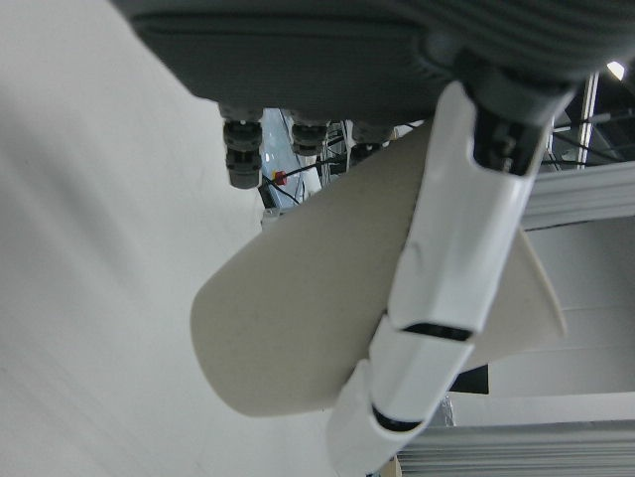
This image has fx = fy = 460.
Need the closer of pixel <515, 45> and the cup at <297, 327> to the camera. Answer: Pixel <515, 45>
Need the closer of pixel <144, 444> and pixel <136, 14> to the camera. Answer: Pixel <136, 14>
Need the closer of pixel <114, 107> and pixel <79, 224> to the camera. Answer: Pixel <79, 224>
Need the closer of pixel <473, 178> and pixel <122, 294> to the camera. Answer: Pixel <473, 178>
Now find how far the cup at <297, 327> is from pixel <136, 14>. Roughly is fine. Answer: 0.08 meters
